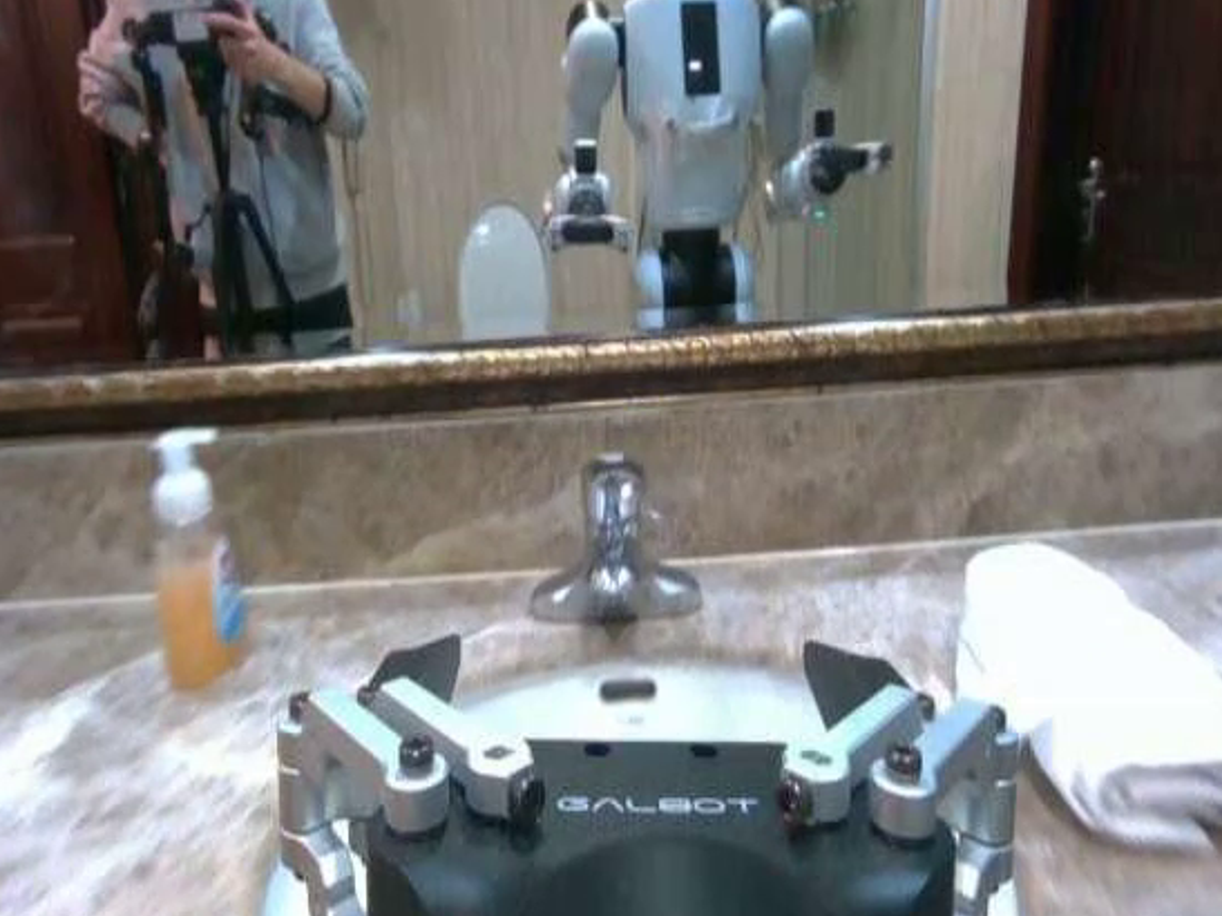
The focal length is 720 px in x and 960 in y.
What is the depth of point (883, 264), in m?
2.262
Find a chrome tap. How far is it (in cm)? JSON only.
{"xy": [615, 584], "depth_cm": 48.3}
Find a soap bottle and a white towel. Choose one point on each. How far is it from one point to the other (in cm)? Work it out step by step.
Soap bottle: at (197, 588), depth ~ 53.5 cm
White towel: at (1151, 747), depth ~ 35.8 cm
Gap across the image ~ 57.6 cm
Depth gap = 53.5 - 35.8 = 17.7 cm
Total distance = sqrt(gap across the image**2 + depth gap**2) = sqrt(57.6**2 + 17.7**2) = 60.3 cm
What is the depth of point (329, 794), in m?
0.144
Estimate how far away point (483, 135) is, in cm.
264.5
